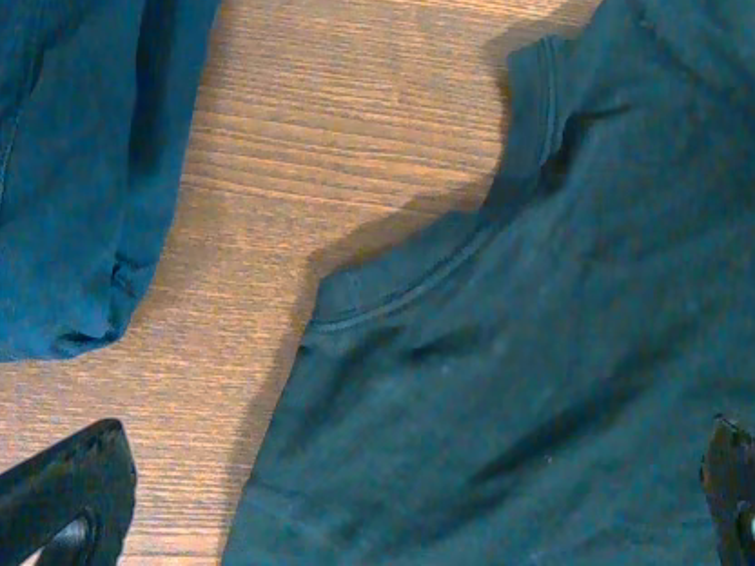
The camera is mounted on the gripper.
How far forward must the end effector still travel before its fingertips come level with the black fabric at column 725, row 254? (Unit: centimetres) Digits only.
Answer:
17.7
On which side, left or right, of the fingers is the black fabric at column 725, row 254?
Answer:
right
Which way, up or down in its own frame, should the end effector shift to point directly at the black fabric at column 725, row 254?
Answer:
down
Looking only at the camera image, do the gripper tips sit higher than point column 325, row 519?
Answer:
yes
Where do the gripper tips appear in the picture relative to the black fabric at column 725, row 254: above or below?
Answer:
below
